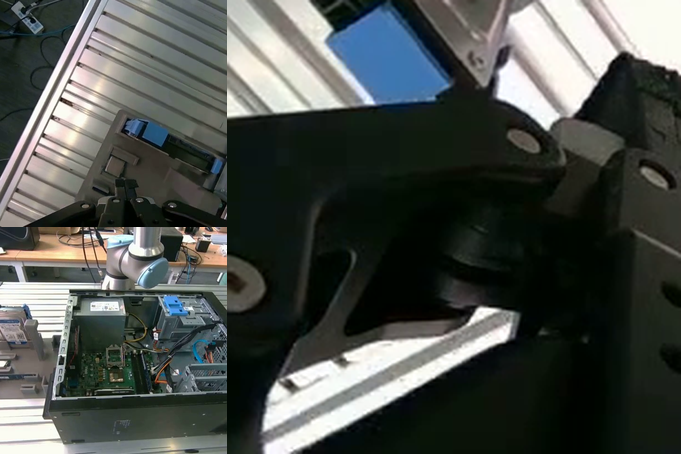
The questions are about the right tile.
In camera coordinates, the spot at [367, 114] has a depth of 4.1 in.
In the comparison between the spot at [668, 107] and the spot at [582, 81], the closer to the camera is the spot at [668, 107].
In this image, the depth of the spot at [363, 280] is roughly 4.0 in.
